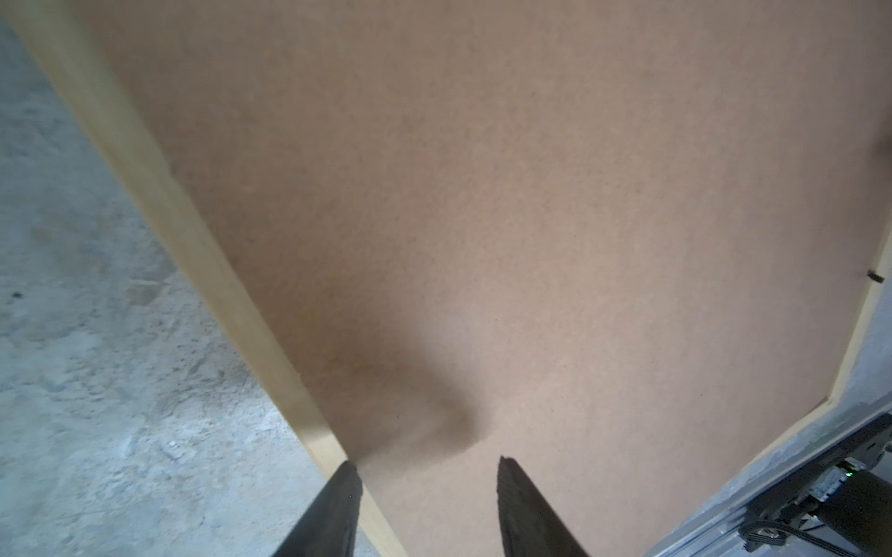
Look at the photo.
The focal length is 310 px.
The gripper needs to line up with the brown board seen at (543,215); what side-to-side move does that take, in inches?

It comes to 1.3in to the right.

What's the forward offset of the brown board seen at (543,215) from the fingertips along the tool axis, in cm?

The brown board seen at (543,215) is 3.0cm ahead.

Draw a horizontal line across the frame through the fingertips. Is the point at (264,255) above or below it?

In the frame, the point at (264,255) is above the fingertips.

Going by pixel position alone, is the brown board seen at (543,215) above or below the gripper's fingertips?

In the 2D image, the brown board seen at (543,215) is above the gripper's fingertips.

